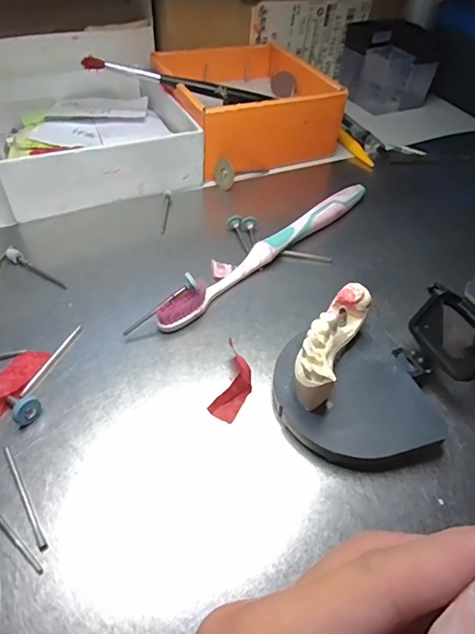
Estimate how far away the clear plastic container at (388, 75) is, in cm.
42.8
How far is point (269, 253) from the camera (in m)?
0.25
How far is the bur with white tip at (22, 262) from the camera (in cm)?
23.9
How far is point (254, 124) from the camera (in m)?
0.33
